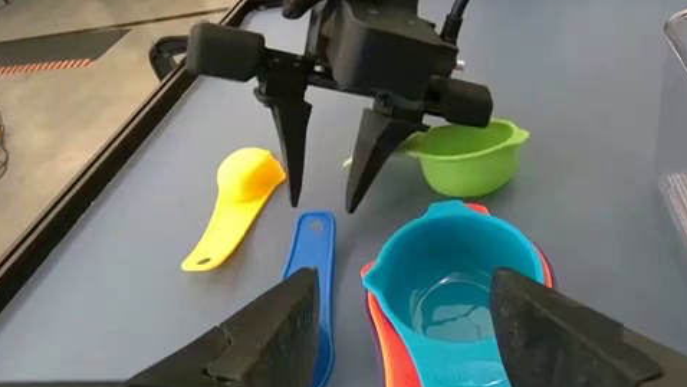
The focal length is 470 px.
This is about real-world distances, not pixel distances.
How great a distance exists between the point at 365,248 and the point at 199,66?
0.147 metres

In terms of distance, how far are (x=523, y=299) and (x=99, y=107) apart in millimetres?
2974

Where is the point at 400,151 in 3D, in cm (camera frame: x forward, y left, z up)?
(30.7, -3.8, 2.7)

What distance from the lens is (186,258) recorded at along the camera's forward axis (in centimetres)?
34.4

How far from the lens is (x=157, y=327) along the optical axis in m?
0.303

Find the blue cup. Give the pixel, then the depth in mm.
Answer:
[314, 245], 314 mm

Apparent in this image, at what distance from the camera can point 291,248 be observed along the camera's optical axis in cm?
31.6

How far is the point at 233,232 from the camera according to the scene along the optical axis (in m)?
0.343

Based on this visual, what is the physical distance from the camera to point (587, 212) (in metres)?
0.276

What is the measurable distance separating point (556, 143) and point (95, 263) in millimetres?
358

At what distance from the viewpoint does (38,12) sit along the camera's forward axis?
436.8cm

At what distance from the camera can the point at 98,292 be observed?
34.2cm

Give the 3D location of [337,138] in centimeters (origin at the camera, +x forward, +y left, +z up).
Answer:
(39.8, 0.5, 4.6)

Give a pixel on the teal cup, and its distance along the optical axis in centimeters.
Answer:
[453,295], 23.3 centimeters

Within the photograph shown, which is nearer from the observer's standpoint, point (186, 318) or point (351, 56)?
point (351, 56)

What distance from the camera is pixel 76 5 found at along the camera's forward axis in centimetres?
424.8

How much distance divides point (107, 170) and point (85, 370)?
214 mm

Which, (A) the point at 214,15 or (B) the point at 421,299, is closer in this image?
(B) the point at 421,299

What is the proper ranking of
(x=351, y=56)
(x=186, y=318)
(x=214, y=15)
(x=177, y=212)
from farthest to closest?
(x=214, y=15), (x=177, y=212), (x=186, y=318), (x=351, y=56)
